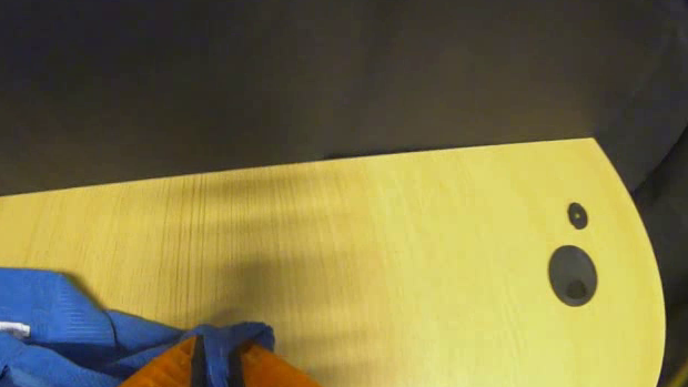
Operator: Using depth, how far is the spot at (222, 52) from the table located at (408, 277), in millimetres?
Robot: 198 mm
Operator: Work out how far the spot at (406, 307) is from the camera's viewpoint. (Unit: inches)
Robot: 8.8 in
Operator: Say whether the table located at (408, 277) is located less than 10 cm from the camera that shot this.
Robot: nope
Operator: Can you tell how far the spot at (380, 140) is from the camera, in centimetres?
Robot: 29.1 cm
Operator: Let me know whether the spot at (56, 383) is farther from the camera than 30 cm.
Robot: nope
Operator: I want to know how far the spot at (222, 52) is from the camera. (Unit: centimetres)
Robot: 17.8 cm
